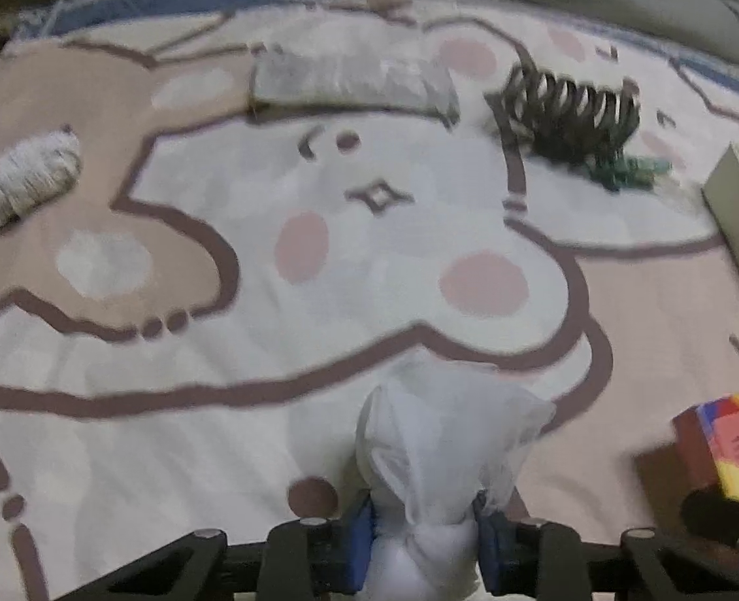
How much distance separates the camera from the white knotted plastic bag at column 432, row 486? 4.6 inches
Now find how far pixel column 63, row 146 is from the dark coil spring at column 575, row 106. 12.9 inches
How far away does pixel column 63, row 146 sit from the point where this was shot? 10.0 inches
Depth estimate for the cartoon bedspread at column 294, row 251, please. 9.8 inches
